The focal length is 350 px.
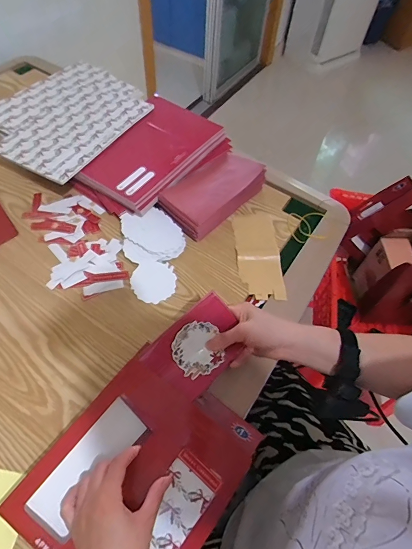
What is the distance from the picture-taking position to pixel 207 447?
395 millimetres

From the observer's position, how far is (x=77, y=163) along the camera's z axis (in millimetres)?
565

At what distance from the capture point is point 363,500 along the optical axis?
284 mm

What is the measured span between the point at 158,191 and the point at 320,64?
1.970 meters

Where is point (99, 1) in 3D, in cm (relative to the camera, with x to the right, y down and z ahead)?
(-31.2, -80.2, 102.0)

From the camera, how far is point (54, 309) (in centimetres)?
49.8

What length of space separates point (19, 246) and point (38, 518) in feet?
1.214

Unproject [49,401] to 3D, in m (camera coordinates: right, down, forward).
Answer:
(-0.194, 0.158, 0.431)

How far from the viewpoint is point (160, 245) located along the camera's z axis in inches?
21.61

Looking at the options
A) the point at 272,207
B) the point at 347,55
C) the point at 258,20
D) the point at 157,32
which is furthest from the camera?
the point at 157,32

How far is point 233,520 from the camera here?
499 mm

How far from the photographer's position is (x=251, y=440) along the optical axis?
41.7 centimetres

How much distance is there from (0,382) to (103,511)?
22.2 cm

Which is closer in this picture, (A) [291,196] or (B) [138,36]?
(A) [291,196]

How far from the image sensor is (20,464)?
0.391m

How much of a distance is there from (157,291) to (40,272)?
18.1 centimetres

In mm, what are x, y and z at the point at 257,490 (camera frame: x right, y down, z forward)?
(75, 314, 504)

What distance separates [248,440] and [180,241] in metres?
0.302

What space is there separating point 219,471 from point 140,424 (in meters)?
0.104

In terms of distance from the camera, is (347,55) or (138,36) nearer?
(138,36)

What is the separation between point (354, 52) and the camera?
6.241 ft

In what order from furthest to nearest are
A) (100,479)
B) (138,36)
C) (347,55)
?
(347,55)
(138,36)
(100,479)

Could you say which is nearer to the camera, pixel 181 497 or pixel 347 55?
pixel 181 497
